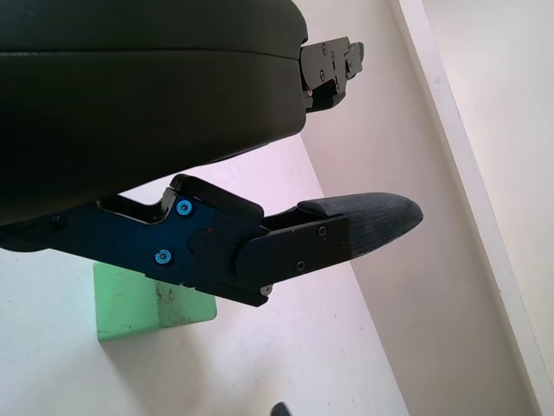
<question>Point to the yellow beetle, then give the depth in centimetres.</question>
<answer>no yellow beetle in this image</answer>
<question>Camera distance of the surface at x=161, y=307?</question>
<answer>approximately 17 centimetres</answer>
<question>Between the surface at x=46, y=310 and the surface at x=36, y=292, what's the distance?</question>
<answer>approximately 1 centimetre</answer>
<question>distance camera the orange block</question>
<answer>not in this picture</answer>
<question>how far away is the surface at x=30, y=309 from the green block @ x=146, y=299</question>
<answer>approximately 5 centimetres</answer>
